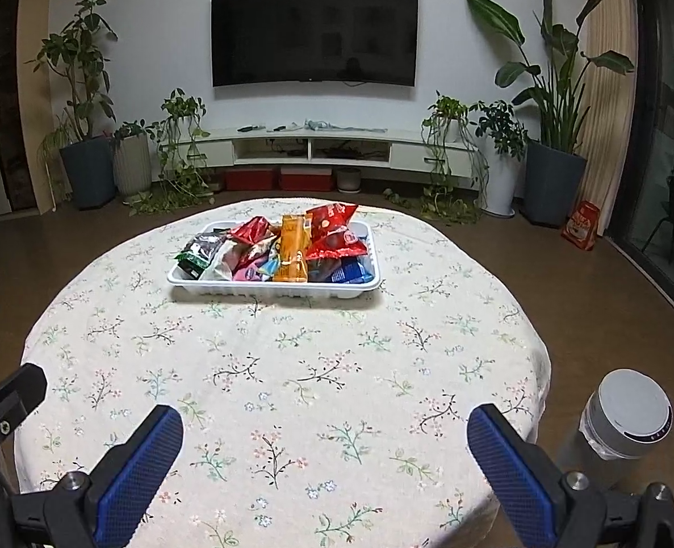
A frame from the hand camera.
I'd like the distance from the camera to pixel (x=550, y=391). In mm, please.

about 900 mm

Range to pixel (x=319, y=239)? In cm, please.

about 47.3 cm

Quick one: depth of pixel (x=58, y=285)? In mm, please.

about 1354 mm

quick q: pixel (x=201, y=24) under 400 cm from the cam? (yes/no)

yes

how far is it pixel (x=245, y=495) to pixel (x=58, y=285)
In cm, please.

about 176.0 cm

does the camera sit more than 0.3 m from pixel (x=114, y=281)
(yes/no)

yes

